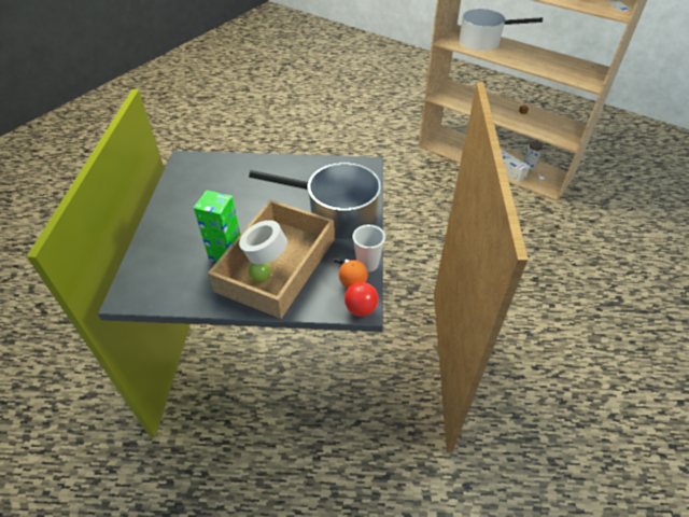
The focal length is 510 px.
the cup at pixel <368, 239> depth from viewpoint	1.36 meters
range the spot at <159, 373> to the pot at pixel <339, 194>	0.92 meters
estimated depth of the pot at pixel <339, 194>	1.57 meters
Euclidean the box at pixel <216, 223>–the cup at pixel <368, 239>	0.39 meters
